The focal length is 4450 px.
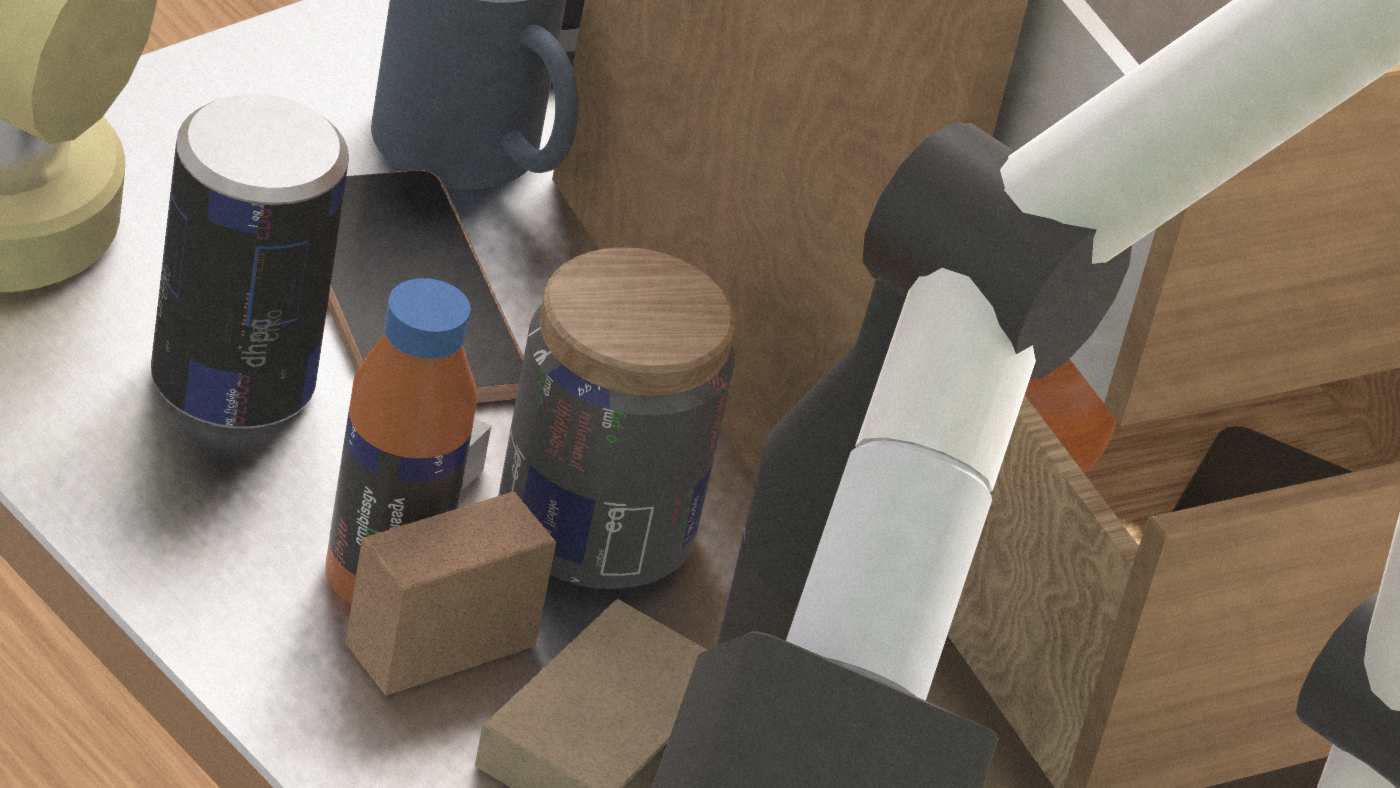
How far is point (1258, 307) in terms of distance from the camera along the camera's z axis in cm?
155.5

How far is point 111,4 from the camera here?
1.741 m

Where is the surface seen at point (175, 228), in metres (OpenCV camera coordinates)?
(-0.201, -0.063, 1.705)

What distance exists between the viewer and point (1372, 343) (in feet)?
5.247

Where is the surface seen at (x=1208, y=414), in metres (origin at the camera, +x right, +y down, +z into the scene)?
(0.210, 0.008, 1.834)

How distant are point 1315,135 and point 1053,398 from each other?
9.65 inches

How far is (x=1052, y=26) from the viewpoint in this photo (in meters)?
1.562

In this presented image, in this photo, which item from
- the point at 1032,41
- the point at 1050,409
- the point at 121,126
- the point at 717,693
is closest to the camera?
the point at 717,693

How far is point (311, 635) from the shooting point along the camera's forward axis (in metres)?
1.672

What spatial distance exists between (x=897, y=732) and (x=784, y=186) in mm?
521

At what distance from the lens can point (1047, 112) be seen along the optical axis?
157.6 centimetres

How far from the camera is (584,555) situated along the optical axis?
1699 mm

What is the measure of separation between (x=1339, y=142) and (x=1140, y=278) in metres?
0.083

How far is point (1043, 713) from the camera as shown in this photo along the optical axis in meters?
1.654

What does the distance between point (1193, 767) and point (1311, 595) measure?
0.086 meters

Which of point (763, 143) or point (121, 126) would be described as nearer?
point (763, 143)

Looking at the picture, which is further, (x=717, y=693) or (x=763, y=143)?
(x=763, y=143)
